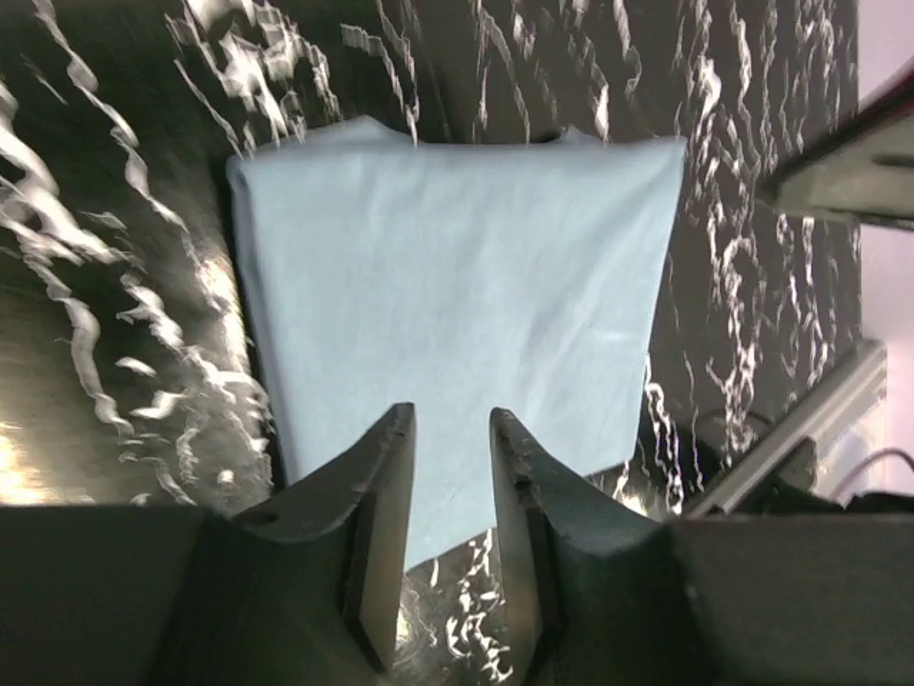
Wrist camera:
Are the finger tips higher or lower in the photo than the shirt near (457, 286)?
lower
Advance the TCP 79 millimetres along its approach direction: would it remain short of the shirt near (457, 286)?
yes
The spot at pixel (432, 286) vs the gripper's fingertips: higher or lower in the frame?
higher
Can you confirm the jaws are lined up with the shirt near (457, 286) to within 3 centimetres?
no
